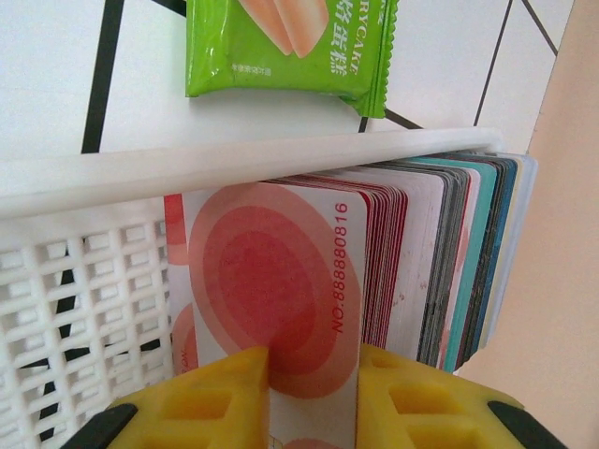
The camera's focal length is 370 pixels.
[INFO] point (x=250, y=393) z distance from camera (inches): 2.7
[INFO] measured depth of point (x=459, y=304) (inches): 4.9
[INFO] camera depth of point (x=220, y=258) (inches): 3.7
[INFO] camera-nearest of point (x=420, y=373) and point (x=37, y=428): point (x=420, y=373)
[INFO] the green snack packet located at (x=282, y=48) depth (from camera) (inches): 4.1
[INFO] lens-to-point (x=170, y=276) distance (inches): 4.3
